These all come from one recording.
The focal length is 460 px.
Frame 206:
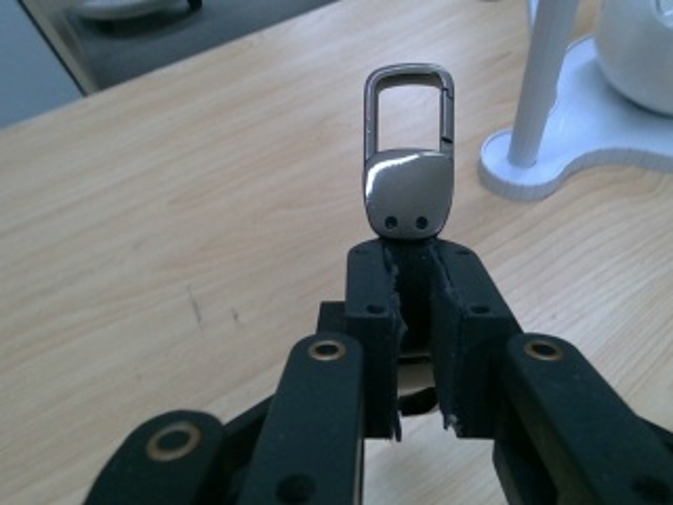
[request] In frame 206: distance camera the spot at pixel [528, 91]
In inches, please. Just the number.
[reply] 10.4
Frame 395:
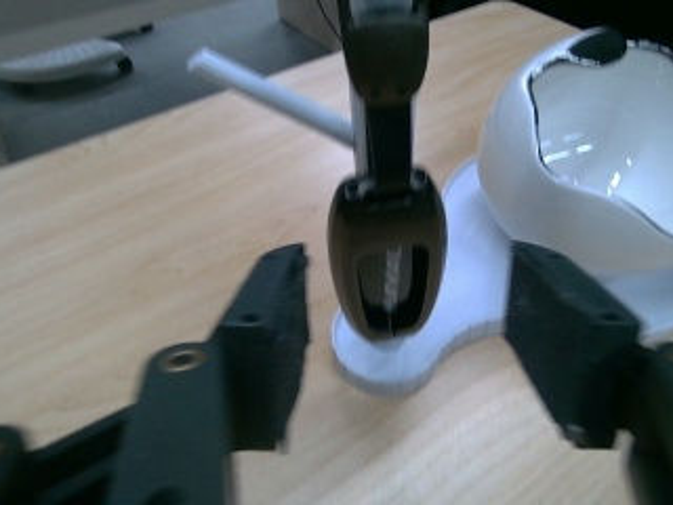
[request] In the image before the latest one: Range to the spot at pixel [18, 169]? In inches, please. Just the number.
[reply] 15.4
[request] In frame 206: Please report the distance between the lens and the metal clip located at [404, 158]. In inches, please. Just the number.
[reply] 4.2
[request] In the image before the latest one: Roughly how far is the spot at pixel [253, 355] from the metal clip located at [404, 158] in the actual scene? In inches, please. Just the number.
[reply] 7.5
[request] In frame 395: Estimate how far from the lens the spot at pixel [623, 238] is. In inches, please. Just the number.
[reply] 7.8
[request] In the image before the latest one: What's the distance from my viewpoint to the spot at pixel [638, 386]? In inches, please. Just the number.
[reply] 9.0
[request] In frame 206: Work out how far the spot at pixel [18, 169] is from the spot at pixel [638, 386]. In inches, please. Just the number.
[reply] 18.6
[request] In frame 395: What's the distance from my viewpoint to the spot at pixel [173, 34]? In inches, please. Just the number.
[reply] 72.9
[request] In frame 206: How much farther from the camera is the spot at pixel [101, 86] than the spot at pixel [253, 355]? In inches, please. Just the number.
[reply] 47.9
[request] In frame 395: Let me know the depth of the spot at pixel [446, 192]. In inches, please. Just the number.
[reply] 12.2
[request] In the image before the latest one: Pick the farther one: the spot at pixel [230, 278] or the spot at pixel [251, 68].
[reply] spot at pixel [251, 68]
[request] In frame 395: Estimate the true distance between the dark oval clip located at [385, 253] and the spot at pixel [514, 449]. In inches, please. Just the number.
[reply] 4.9
